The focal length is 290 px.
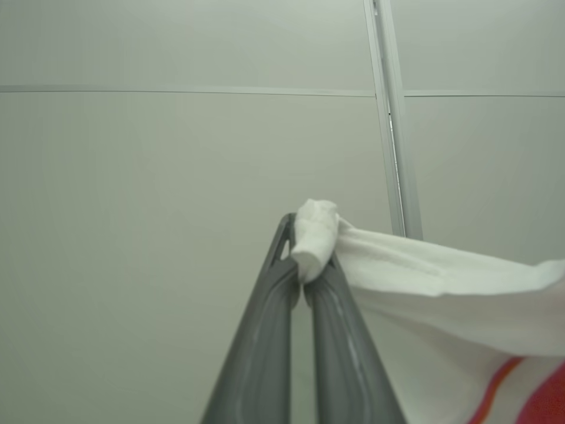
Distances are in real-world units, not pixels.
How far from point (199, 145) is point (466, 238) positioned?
0.683 m

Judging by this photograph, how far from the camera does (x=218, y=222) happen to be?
655mm

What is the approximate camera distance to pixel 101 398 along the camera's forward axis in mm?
579

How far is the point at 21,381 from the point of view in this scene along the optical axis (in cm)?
57.6

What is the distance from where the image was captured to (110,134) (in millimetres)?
677

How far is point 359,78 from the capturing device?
29.76 inches

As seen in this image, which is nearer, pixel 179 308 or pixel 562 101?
pixel 179 308

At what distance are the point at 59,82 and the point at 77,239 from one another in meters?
0.380

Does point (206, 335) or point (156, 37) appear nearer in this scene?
point (206, 335)

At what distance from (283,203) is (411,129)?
1.308ft

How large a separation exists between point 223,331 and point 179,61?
646 mm

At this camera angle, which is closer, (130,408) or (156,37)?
(130,408)

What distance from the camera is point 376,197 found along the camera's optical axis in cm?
68.6

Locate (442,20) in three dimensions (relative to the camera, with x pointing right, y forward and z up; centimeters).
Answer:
(47.7, 79.8, 57.4)

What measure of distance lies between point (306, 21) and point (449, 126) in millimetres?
489

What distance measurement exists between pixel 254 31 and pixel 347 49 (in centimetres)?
25.6

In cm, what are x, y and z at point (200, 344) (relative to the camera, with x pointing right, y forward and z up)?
(-16.6, 60.7, -27.0)

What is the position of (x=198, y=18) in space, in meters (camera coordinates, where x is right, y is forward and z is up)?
(-0.220, 0.752, 0.508)

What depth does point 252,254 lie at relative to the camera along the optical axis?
64.5cm

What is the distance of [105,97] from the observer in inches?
27.28

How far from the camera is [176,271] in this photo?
0.631 metres
